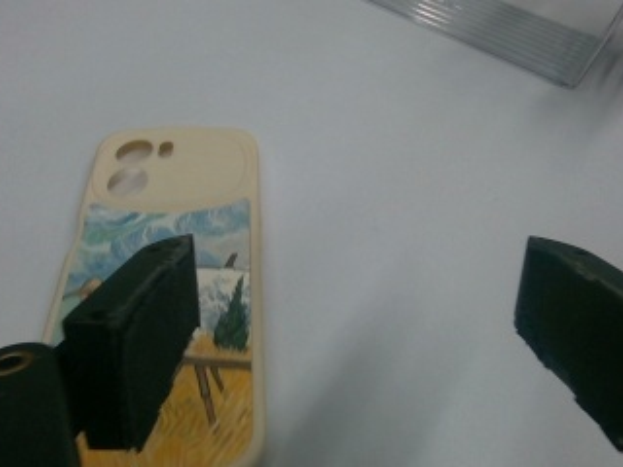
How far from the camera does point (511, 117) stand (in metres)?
0.28

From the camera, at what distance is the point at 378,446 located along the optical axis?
0.515 ft

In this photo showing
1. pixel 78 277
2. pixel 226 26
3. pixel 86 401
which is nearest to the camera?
pixel 86 401

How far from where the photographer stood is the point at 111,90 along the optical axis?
0.26 metres

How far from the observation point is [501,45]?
0.33 metres

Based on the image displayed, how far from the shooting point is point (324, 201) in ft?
0.74

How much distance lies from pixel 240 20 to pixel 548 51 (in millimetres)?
245

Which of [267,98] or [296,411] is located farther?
[267,98]

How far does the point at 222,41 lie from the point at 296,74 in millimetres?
64

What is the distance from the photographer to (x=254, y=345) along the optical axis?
0.17 meters

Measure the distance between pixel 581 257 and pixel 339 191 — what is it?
0.508 ft

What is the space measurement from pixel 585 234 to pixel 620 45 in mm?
232

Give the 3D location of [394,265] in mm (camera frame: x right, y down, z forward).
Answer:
(40, 16, 204)

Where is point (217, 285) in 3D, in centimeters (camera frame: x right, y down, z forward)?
(-4.0, 2.2, 18.2)

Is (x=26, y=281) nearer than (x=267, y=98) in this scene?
Yes

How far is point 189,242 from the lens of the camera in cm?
9.7

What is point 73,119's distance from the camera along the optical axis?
246 mm

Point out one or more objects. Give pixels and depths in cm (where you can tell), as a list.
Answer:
- long clear tray (511, 30)
- case (176, 213): 20.4 cm
